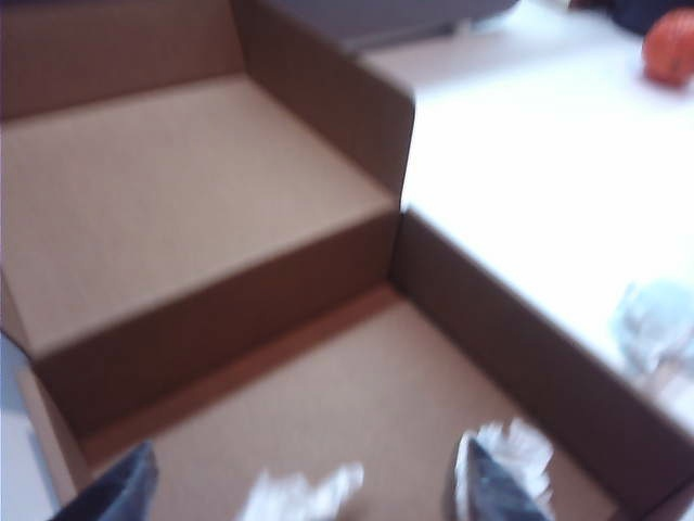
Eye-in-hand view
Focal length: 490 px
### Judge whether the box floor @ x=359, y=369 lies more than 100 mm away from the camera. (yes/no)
yes

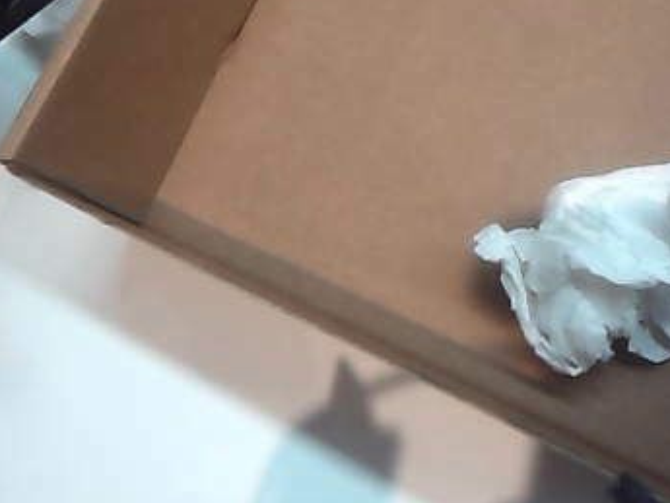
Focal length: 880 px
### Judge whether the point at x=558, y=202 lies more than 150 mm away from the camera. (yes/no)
yes

